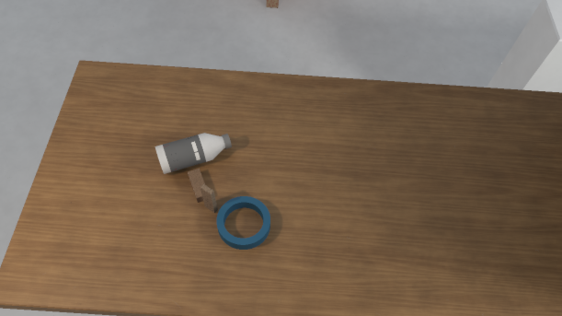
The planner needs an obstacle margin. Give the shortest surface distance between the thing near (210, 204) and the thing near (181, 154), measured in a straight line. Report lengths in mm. 83 mm
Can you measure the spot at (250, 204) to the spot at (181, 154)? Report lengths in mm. 169 mm
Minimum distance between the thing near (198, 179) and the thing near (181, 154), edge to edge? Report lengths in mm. 10 mm
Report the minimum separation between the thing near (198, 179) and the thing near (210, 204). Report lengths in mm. 8 mm
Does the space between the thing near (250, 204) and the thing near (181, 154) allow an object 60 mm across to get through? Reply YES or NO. YES
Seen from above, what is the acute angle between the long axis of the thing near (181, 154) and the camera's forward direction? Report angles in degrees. 66°
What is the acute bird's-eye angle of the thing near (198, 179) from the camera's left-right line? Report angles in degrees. 68°
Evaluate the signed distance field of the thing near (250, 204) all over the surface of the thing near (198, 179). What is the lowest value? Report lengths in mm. 39 mm
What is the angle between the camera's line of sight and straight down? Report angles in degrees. 34°
